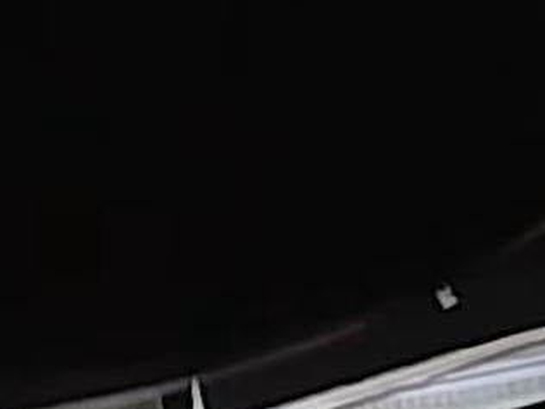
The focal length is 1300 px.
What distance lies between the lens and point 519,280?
0.674 meters

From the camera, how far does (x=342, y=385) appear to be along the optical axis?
64.1cm

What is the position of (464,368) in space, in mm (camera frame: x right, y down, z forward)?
(95, 81, 638)

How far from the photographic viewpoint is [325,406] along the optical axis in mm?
637

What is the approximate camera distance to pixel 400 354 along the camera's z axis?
645 millimetres

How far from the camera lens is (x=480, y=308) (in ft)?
2.175

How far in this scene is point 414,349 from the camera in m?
0.646

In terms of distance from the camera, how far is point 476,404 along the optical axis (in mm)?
635

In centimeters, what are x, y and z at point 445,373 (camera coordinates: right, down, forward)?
(8.5, 8.3, 63.7)

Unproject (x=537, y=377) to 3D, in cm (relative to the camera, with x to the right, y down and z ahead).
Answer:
(13.2, 8.6, 63.7)

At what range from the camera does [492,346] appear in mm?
641

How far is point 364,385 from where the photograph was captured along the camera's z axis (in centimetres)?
63.9
